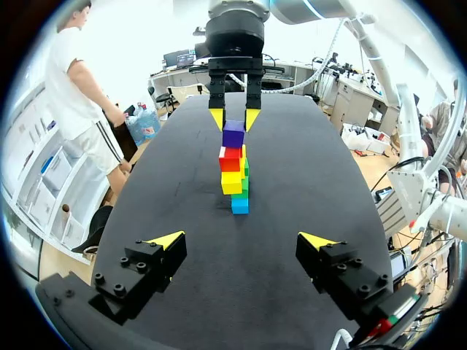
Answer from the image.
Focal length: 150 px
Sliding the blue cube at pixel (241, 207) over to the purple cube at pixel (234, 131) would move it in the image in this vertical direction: up.
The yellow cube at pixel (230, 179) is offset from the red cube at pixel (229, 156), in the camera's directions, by 0.002 metres right, 0.033 metres down and 0.008 metres forward.
